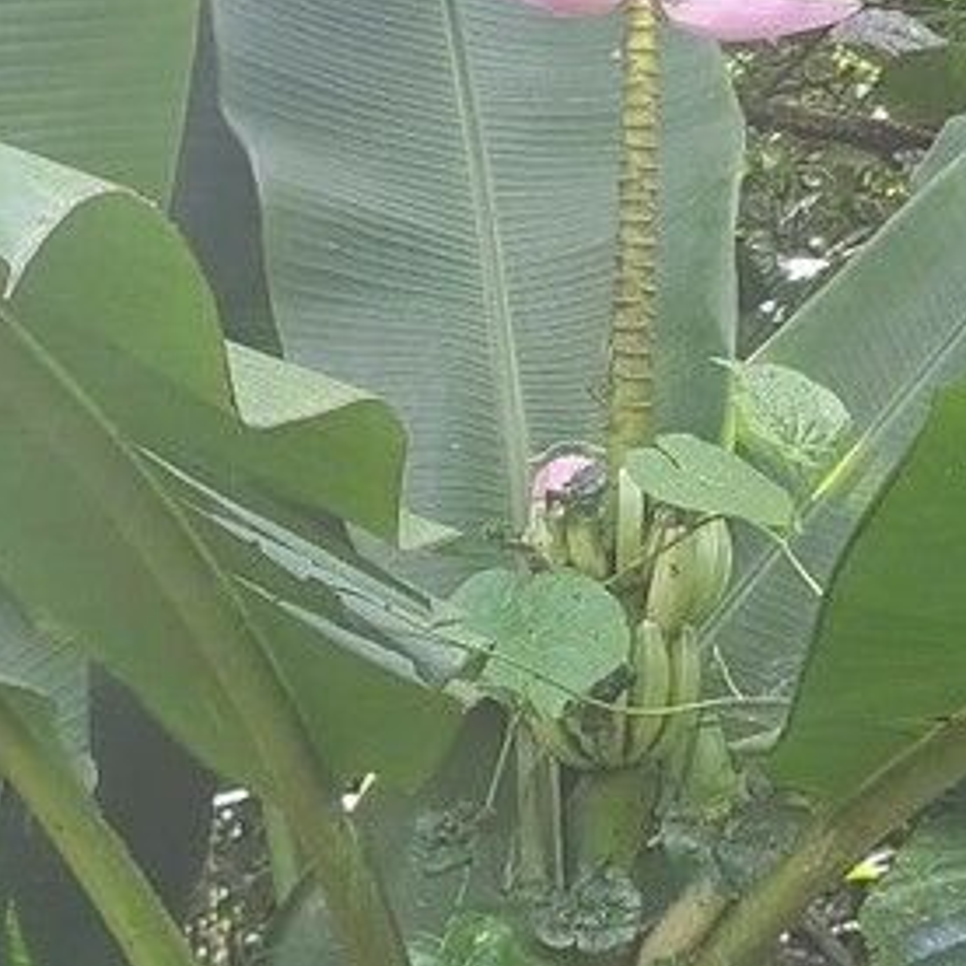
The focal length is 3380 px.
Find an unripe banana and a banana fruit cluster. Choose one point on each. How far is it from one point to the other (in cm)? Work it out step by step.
Unripe banana: pixel (649, 694), depth ≈ 161.4 cm
Banana fruit cluster: pixel (659, 607), depth ≈ 160.7 cm
Offset across the image ≈ 4.2 cm
Depth offset = 161.4 - 160.7 = 0.7 cm
Total distance = √(offset across the image² + depth offset²) = √(4.2² + 0.7²) = 4.3 cm
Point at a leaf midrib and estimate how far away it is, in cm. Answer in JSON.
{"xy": [456, 61], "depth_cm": 195.1}
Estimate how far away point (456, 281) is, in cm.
189.2
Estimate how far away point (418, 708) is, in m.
1.644
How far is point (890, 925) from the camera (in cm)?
160.3
